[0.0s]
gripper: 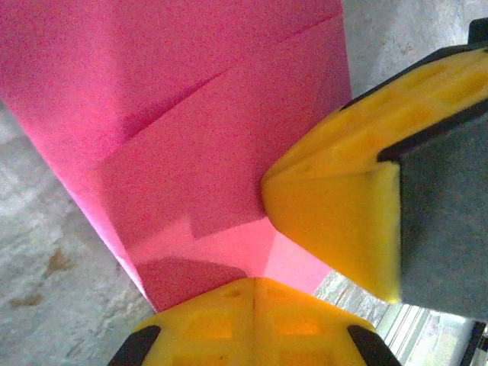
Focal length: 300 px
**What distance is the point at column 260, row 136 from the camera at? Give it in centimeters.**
8.3 cm

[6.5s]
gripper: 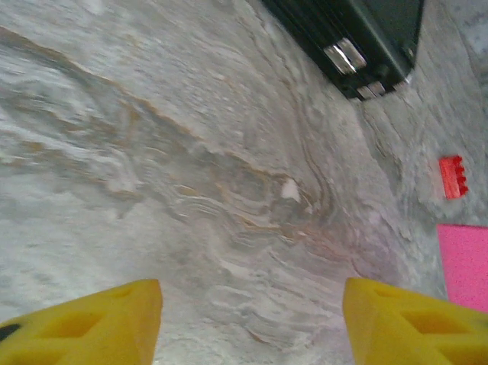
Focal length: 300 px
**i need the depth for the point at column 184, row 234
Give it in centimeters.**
18.4 cm

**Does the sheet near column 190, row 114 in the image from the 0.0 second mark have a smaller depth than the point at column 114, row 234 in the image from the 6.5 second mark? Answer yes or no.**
yes

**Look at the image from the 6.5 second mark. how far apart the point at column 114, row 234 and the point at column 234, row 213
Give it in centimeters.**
8.0 cm

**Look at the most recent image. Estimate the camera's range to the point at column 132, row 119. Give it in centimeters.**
17.0 cm

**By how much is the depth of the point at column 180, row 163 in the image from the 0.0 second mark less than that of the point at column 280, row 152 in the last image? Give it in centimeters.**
17.4 cm

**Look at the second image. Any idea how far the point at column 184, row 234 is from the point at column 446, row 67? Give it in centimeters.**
57.1 cm

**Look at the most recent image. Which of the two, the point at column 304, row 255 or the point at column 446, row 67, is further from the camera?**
the point at column 446, row 67

